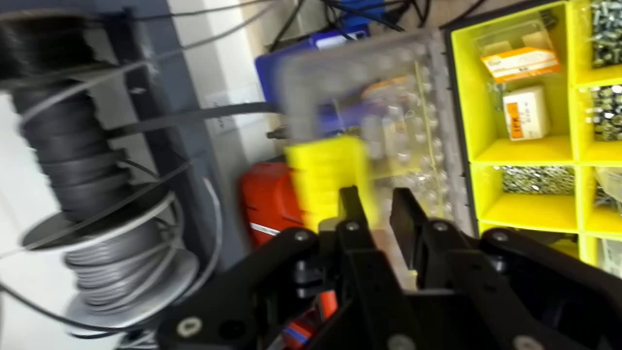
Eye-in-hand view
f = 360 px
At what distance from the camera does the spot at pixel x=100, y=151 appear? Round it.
Roughly 46 centimetres.
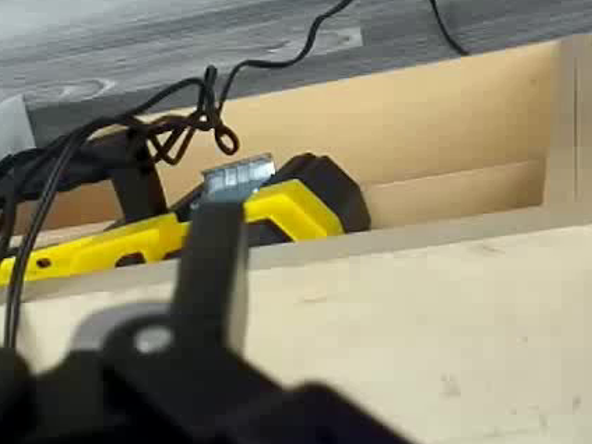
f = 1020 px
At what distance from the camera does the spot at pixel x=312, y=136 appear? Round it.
Roughly 122 centimetres.
